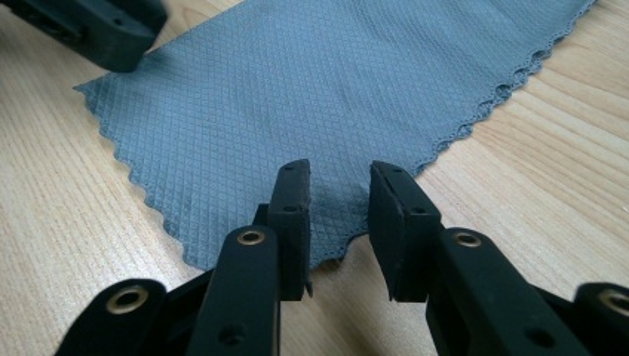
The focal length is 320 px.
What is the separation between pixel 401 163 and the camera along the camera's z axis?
118 mm

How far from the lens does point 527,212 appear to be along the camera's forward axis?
0.369 ft

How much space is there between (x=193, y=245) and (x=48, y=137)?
0.090 metres

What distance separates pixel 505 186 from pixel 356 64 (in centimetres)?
7.9

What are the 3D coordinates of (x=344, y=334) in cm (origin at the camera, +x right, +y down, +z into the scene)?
(0.9, 4.6, 9.5)

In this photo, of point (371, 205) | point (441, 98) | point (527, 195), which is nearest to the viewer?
point (371, 205)

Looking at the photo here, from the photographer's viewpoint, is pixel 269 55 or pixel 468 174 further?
pixel 269 55

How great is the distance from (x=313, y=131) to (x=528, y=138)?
0.283 feet

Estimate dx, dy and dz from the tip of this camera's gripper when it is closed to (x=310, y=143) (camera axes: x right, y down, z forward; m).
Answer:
(-0.010, -0.019, 0.001)

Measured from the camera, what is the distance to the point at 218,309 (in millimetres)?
50

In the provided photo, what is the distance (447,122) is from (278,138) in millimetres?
69

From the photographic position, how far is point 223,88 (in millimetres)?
137

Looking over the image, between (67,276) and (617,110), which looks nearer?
(67,276)

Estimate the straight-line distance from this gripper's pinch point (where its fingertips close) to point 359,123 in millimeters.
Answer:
34

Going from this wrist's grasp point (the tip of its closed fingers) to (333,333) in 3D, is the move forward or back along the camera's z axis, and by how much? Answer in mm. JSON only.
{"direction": "back", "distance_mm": 17}

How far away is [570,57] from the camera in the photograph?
15.0 centimetres

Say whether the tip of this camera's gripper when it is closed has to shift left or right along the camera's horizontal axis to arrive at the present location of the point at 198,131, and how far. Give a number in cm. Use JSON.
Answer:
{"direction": "left", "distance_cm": 5.1}

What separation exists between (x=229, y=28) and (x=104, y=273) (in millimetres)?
118

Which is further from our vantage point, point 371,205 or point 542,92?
point 542,92

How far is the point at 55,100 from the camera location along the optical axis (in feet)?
0.463

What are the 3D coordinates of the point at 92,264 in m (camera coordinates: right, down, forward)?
(-0.073, 0.029, 0.106)

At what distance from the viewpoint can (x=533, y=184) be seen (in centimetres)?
11.8

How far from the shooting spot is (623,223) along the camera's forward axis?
110 millimetres

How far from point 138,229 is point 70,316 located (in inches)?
1.23

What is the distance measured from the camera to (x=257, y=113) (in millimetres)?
133

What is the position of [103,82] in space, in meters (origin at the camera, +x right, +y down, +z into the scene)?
(-0.092, -0.042, 0.140)

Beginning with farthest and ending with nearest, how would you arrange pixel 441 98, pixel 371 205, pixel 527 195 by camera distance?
pixel 441 98 → pixel 527 195 → pixel 371 205
